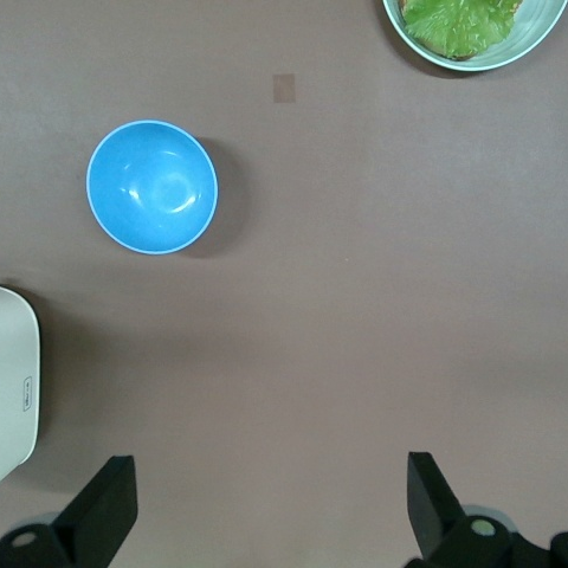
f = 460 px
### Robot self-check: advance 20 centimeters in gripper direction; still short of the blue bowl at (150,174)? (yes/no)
Yes

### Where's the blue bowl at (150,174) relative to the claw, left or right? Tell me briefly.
Left for the blue bowl at (150,174).

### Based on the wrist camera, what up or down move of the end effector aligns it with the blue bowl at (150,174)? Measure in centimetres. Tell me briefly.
Estimate: 15.8 centimeters up.

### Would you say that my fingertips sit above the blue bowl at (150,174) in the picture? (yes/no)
No.

